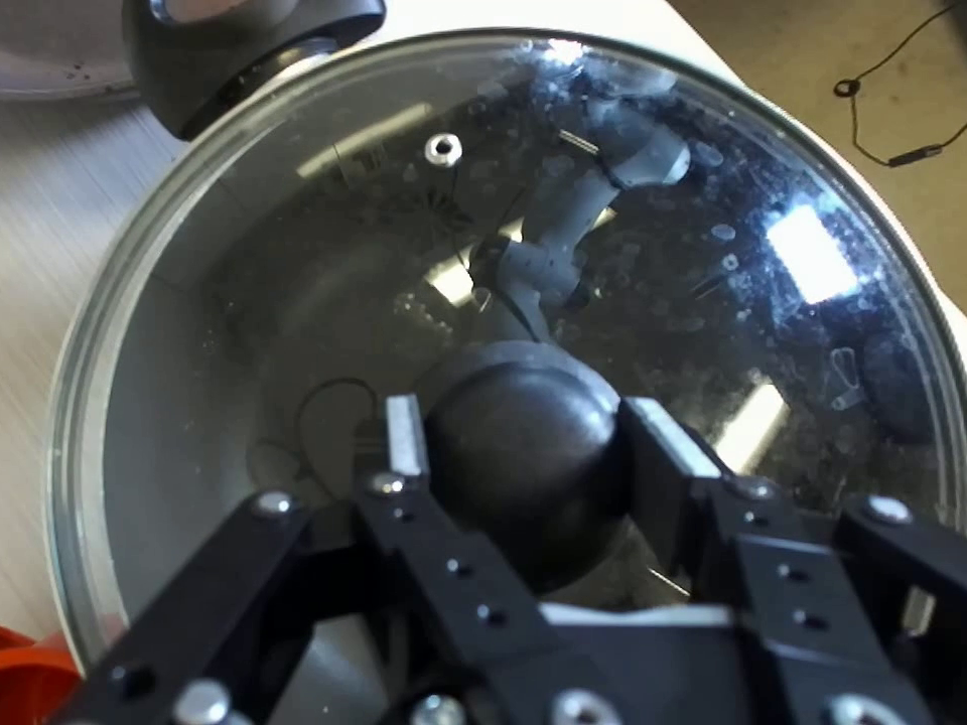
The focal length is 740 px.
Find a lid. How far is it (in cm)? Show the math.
Position in the image: (548, 159)
Endpoints: (60, 376), (911, 255)
Span in the image = √((911 − 60)² + (376 − 255)²) = 860 px
True span ≈ 22.7 cm
Depth = focal length × true span ÷ span in the image = 740 × 22.7 ÷ 860 = 19.5 cm
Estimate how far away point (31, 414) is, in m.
0.320
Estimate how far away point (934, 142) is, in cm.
109.0
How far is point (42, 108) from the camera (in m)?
0.336
